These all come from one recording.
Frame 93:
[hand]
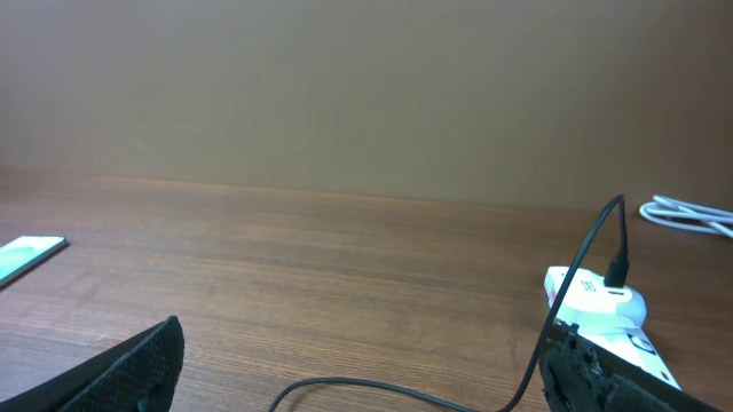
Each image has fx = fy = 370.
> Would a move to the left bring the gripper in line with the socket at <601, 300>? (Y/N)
N
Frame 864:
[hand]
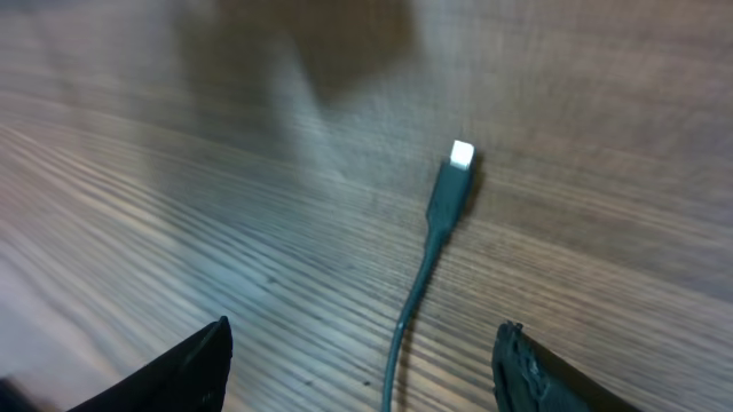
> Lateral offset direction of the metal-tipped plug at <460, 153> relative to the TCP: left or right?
right
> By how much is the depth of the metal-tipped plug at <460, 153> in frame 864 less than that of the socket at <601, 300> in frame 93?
0.178 metres
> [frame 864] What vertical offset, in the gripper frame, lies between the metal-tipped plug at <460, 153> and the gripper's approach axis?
up: 0.033 metres
